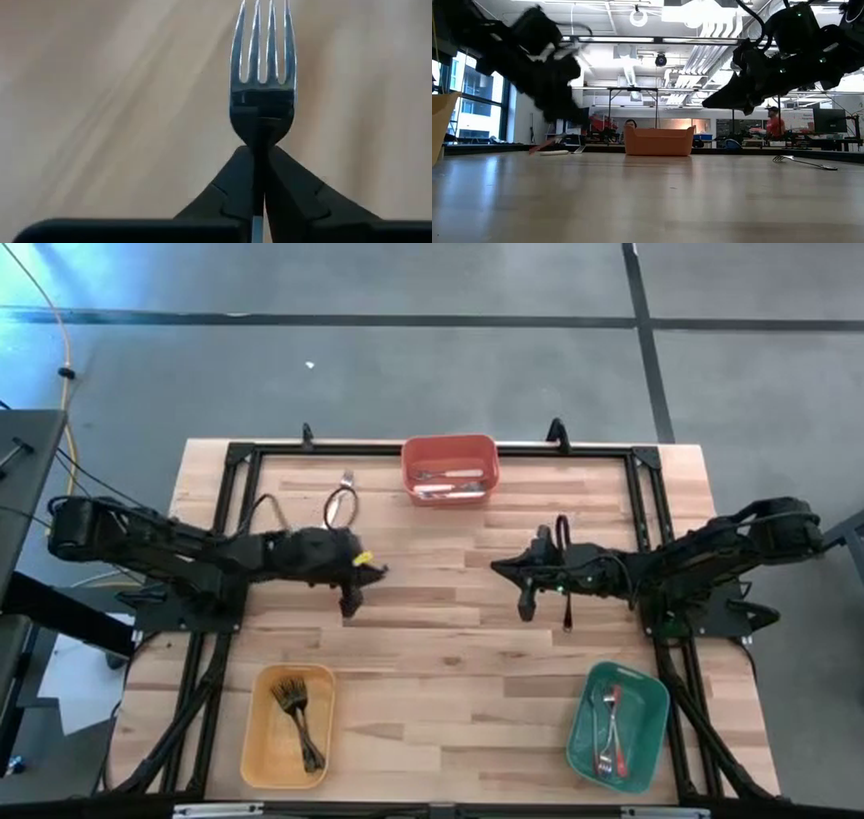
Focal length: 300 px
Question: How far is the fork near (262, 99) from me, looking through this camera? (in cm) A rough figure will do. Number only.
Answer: 10

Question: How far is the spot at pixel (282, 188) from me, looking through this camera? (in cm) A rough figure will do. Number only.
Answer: 8

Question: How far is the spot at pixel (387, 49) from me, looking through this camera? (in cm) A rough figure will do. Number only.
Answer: 24

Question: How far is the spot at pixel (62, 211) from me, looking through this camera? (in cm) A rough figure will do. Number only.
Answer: 14

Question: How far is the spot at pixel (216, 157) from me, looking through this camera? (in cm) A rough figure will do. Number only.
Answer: 17

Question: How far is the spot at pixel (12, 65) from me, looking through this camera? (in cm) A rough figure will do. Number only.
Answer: 17

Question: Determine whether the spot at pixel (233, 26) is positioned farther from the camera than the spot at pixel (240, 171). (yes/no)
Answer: yes

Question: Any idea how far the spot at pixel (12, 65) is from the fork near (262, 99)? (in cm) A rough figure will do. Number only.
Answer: 15

